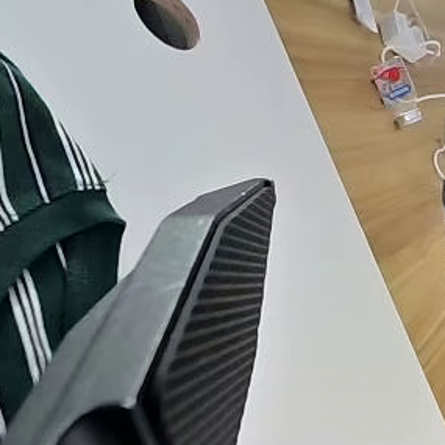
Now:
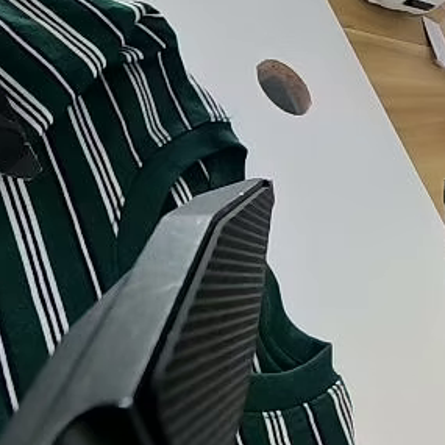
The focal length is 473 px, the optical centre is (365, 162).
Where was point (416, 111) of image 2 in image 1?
[325, 64]
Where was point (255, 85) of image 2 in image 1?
[131, 10]
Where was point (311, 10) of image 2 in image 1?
out of view
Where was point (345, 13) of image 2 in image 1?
out of view
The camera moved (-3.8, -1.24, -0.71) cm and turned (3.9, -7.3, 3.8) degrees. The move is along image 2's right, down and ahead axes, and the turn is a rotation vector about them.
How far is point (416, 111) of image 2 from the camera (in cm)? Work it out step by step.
Match in image 1: (325, 64)
Lens distortion: small
Corrected for the turn = (325, 64) rotated by (-3.9, 7.3, -3.8) degrees = (380, 98)
Parallax in x = 380 - 416 = -36 px
Pixels from centre = 380 - 365 = 15 px
Depth = (focal length * move right - pixels from centre * move ahead) / parallax = (473 * (-3.8) - 15 * (-0.71)) / (-36) = (-1797.4 - (-10.65)) / (-36) = -1786.75 / (-36) = 49.6 cm
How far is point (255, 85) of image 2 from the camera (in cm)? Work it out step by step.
Match in image 1: (131, 10)
Lens distortion: small
Corrected for the turn = (131, 10) rotated by (-3.9, 7.3, -3.8) degrees = (198, 64)
Parallax in x = 198 - 255 = -57 px
Pixels from centre = 198 - 365 = -167 px
Depth = (focal length * move right - pixels from centre * move ahead) / parallax = (473 * (-3.8) - (-167) * (-0.71)) / (-57) = (-1797.4 - 118.57) / (-57) = -1915.97 / (-57) = 33.6 cm
